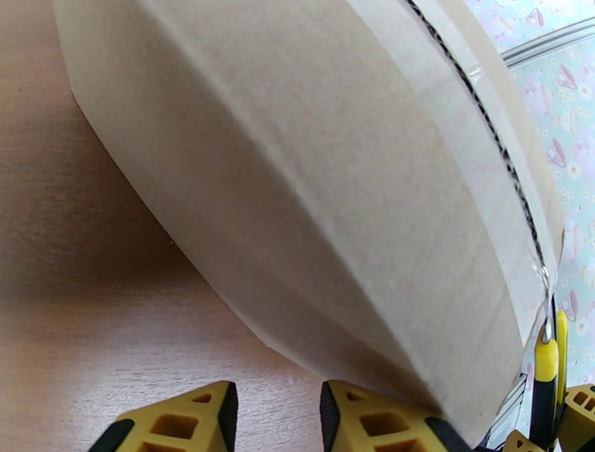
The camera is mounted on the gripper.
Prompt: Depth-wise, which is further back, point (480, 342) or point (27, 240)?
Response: Point (27, 240).

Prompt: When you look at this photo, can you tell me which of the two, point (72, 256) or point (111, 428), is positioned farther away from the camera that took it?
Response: Point (72, 256).

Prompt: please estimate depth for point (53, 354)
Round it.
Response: 14 centimetres.

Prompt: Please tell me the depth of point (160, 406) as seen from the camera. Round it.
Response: 7 centimetres.

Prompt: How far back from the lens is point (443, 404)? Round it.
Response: 6 centimetres.

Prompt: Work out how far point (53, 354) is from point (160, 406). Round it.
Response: 14 centimetres.

